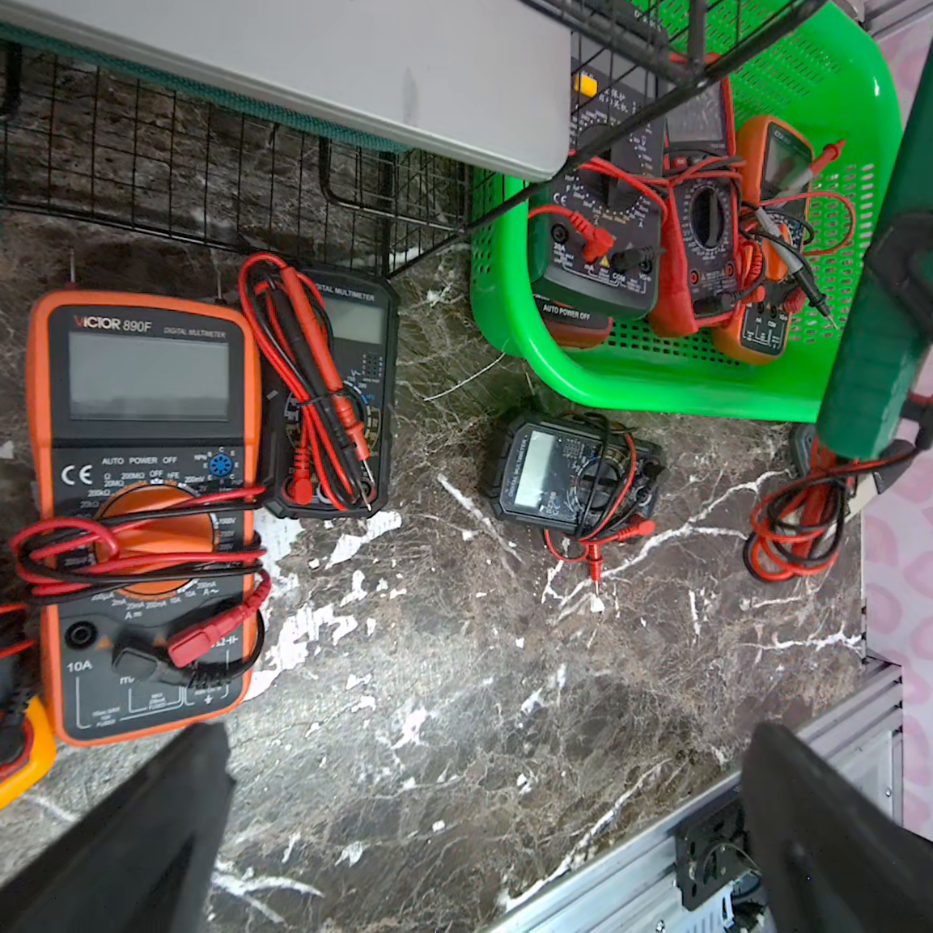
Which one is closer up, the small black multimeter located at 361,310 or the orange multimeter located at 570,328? The small black multimeter.
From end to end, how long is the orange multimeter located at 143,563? ~17.0 cm.
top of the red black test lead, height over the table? ~5.6 cm.
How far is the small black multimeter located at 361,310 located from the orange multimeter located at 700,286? ~23.8 cm.
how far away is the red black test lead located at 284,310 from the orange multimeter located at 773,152 ~38.9 cm.
